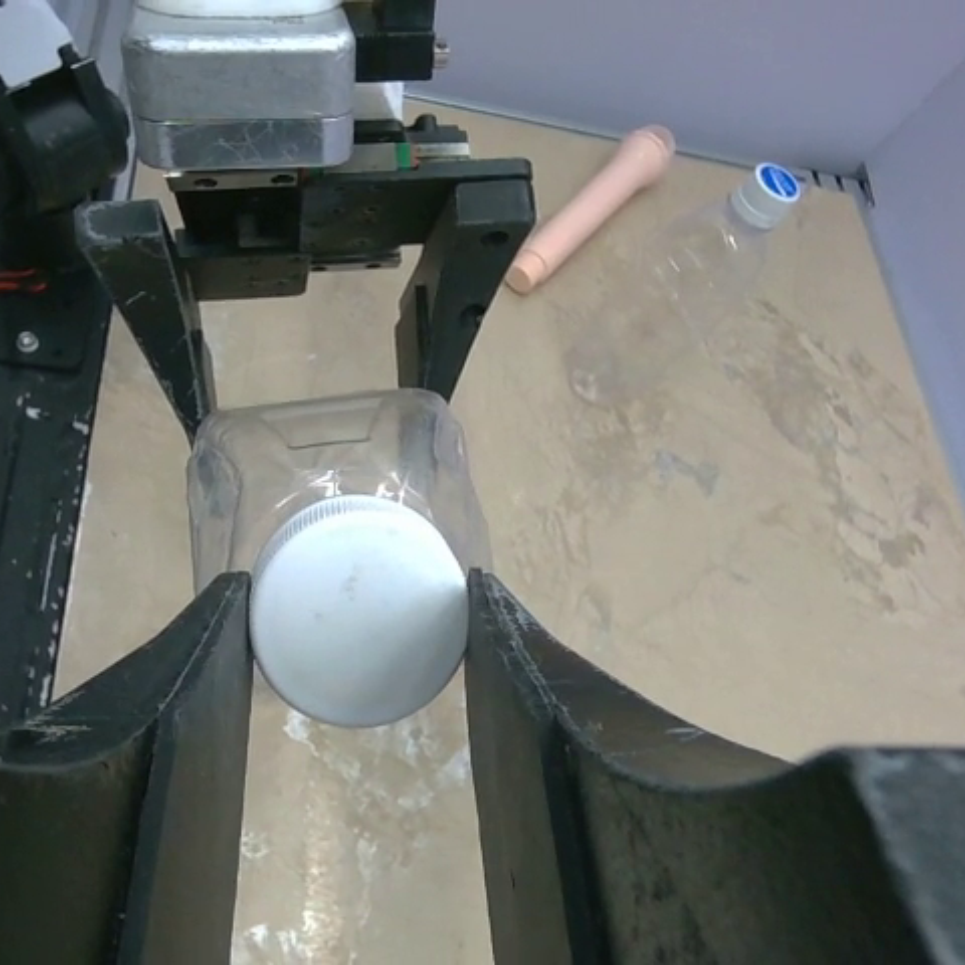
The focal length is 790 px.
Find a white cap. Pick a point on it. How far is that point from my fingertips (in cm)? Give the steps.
Where the fingertips would meet: at (362, 590), depth ≈ 14.9 cm
White cap: at (360, 618), depth ≈ 13.4 cm
Forward = object depth − fingertip depth = 13.4 − 14.9 = -1.5 cm
Right of the fingertips ≈ 0.0 cm
Down from the fingertips ≈ 0.3 cm
Total distance = √(forward² + right² + down²) = √((-1.5)² + 0.0² + 0.3²) = 1.5 cm
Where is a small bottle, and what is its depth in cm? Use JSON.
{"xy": [700, 266], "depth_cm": 49.4}
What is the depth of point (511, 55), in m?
0.73
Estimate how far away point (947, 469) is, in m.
0.68
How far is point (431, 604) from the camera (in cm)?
13.6
